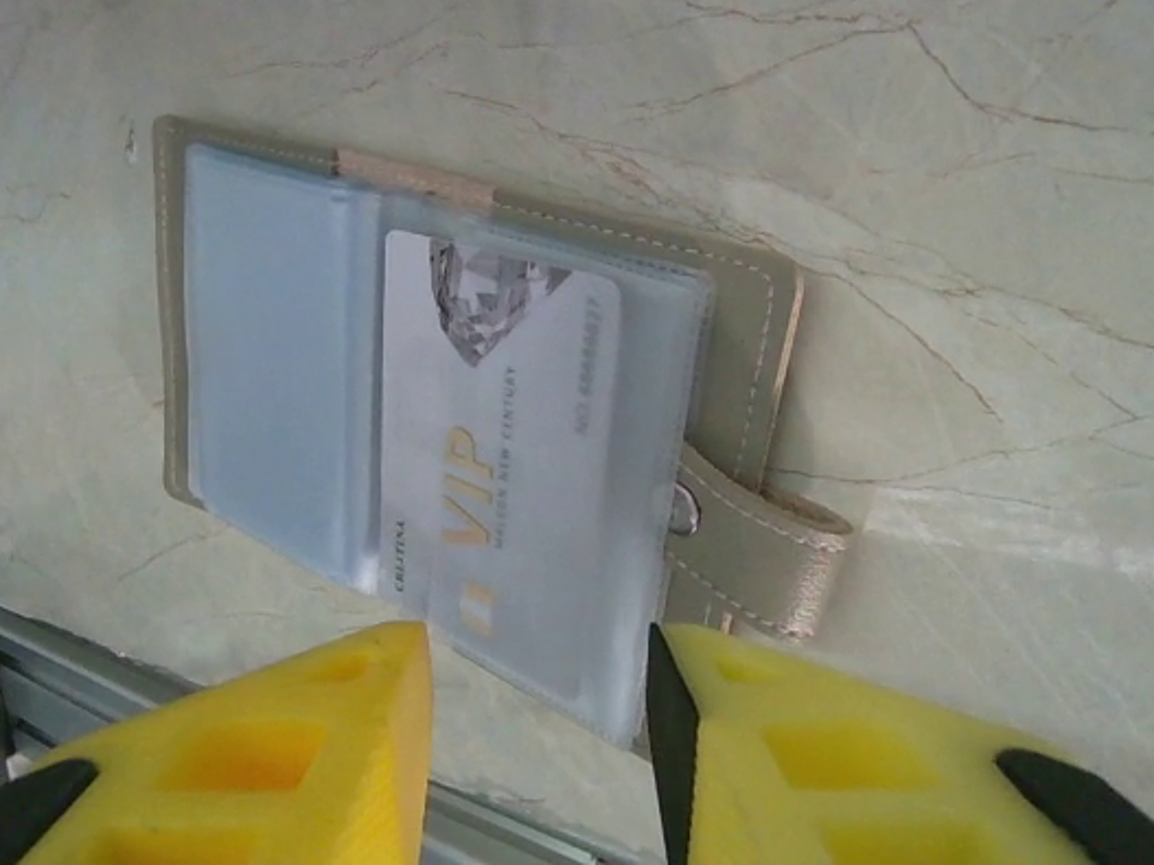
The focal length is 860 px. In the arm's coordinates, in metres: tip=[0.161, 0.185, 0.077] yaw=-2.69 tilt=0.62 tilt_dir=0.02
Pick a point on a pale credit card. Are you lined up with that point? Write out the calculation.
Pale credit card: at (500, 344)
Where the gripper would land, going straight down: (722, 504)
Gap right in the picture: about -0.044 m
Gap up in the picture: about 0.021 m
Picture right, in the arm's axes = (cos(yaw), sin(yaw)) = (cos(-2.69), sin(-2.69)) = (-0.900, -0.436)
Picture up, in the arm's axes = (-sin(yaw), cos(yaw)) = (0.436, -0.900)
Move = gap right * picture right + gap up * picture up = -0.044 * (-0.900, -0.436) + 0.021 * (0.436, -0.900) = (0.049, 0.000) m
New position = tip + move = (0.161, 0.185) + (0.049, 0.000) = (0.210, 0.185) m
Length of the move = sqrt(0.049^2 + 0.000^2) = 0.049 m
Lined up (within 0.02 m)? 0.049 >= 0.02, so no
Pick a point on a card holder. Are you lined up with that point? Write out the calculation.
Card holder: at (277, 241)
Where the gripper would land, going straight down: (722, 504)
Gap right in the picture: about -0.104 m
Gap up in the picture: about 0.037 m
Picture right, in the arm's axes = (cos(yaw), sin(yaw)) = (cos(-2.69), sin(-2.69)) = (-0.900, -0.436)
Picture up, in the arm's axes = (-sin(yaw), cos(yaw)) = (0.436, -0.900)
Move = gap right * picture right + gap up * picture up = -0.104 * (-0.900, -0.436) + 0.037 * (0.436, -0.900) = (0.110, 0.012) m
New position = tip + move = (0.161, 0.185) + (0.110, 0.012) = (0.271, 0.197) m
Length of the move = sqrt(0.110^2 + 0.012^2) = 0.111 m
Lined up (within 0.02 m)? 0.111 >= 0.02, so no
